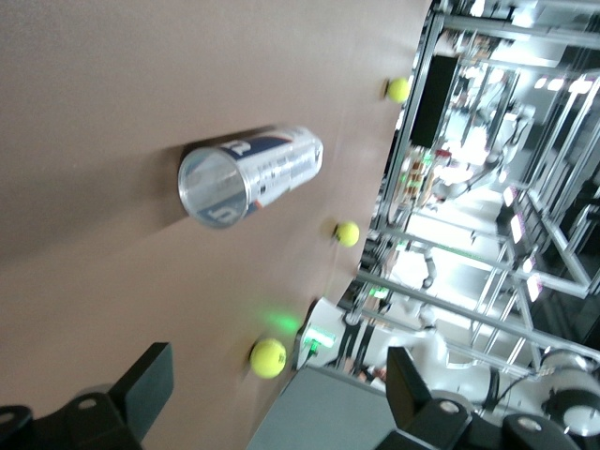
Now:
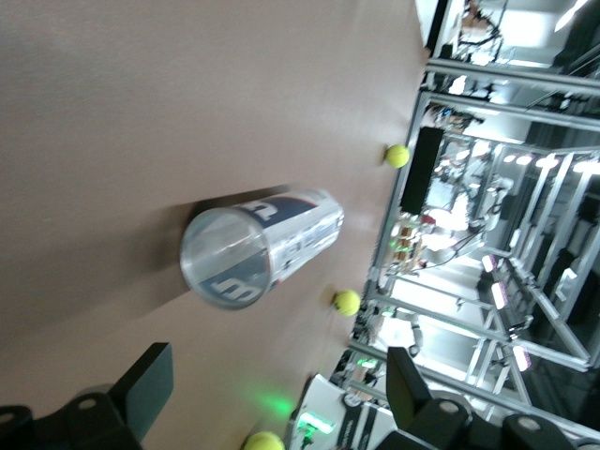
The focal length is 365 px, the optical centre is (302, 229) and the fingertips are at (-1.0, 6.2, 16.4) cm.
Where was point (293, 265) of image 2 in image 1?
[269, 192]
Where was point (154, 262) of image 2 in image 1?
[154, 192]
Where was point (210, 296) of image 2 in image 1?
[203, 219]
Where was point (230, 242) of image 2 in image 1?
[221, 177]
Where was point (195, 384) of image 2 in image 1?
[200, 295]
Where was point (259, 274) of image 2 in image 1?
[238, 201]
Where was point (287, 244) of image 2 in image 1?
[261, 176]
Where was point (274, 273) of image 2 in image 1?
[249, 198]
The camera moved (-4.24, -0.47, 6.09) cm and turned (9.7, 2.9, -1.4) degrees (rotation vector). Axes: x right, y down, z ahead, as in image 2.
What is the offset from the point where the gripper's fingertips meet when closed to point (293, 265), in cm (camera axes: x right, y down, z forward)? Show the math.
Same point in image 1: (269, 192)
Lens distortion: small
Corrected for the turn = (269, 192) rotated by (-9.7, -2.9, 1.4) degrees = (251, 253)
Shift in x = 251 - 293 = -42 px
Pixels from centre = 251 - 302 = -51 px
Depth = (focal length * move right - pixels from centre * move ahead) / shift = (365 * (-4.24) - (-51) * 6.09) / (-42) = (-1547.6 - (-310.59)) / (-42) = -1237.01 / (-42) = 29.5 cm
Right of the camera = (x - centre x) * depth / focal length = (293 - 302) * 29.5 / 365 = -0.7 cm
Down from the camera = (y - centre y) * depth / focal length = (265 - 229) * 29.5 / 365 = 2.9 cm
From the fingertips = (right, down, depth) - fingertips = (-0.7, 2.9, 29.5) - (-1.0, 6.2, 16.4) = (0.3, -3.3, 13.1) cm
Between the fingers? no
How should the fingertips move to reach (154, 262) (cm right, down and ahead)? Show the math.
Same point in image 1: (154, 192)
Lens distortion: small
Corrected for the turn = (154, 192) rotated by (-9.7, -2.9, 1.4) degrees = (133, 250)
Shift in x = 133 - 154 = -21 px
Pixels from centre = 133 - 302 = -169 px
Depth = (focal length * move right - pixels from centre * move ahead) / shift = (365 * (-4.24) - (-169) * 6.09) / (-21) = (-1547.6 - (-1029.21)) / (-21) = -518.39 / (-21) = 24.7 cm
Right of the camera: about -10.2 cm
Down from the camera: about 2.3 cm
From the fingertips = (right, down, depth) - fingertips = (-10.2, 2.3, 24.7) - (-1.0, 6.2, 16.4) = (-9.2, -3.9, 8.3) cm
Between the fingers? no
